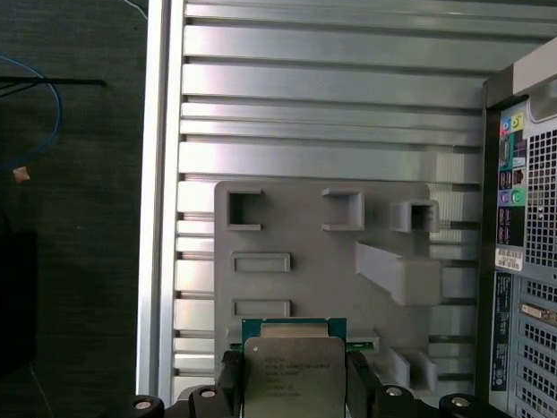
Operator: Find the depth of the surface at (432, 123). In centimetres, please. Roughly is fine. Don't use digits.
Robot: Thirty-six centimetres.
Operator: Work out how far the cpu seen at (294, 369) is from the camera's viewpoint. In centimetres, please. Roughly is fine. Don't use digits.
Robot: Fourteen centimetres.
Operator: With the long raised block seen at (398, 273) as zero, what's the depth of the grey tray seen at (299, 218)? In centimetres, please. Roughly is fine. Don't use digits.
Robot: Thirteen centimetres.
